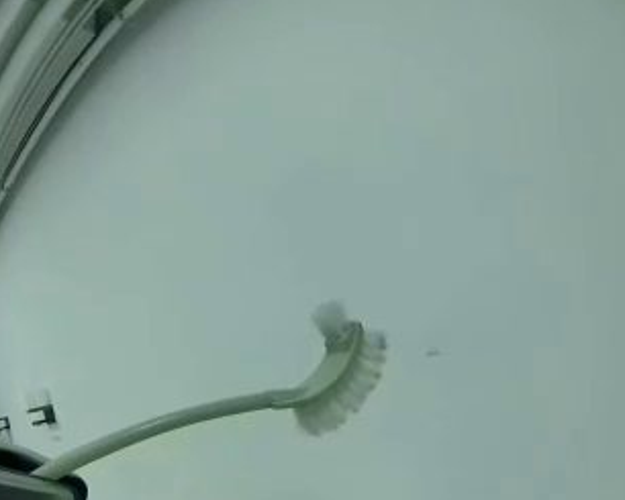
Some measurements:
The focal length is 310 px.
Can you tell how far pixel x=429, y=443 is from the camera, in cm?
44.1 cm
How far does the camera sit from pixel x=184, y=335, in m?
0.719 m
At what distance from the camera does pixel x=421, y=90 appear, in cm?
59.6 cm
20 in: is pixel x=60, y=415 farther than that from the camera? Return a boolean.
true
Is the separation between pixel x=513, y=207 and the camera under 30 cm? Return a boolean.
false
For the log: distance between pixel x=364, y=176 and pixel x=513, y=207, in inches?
10.6 in
